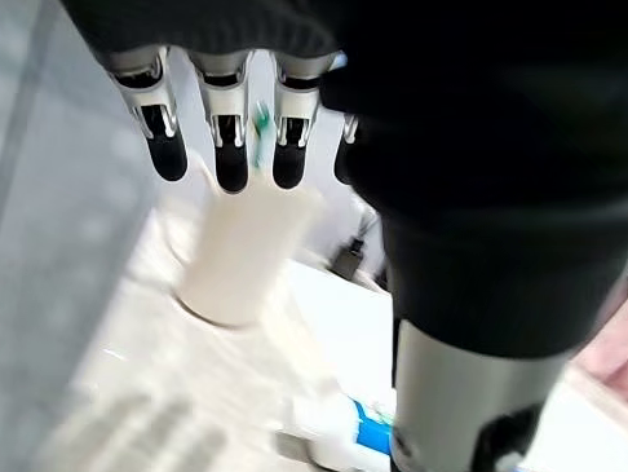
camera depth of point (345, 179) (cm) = 9.3
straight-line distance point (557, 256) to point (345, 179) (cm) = 4.7
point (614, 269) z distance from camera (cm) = 6.5
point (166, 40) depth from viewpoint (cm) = 8.1
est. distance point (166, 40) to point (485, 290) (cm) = 7.5
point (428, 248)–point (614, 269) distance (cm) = 2.8
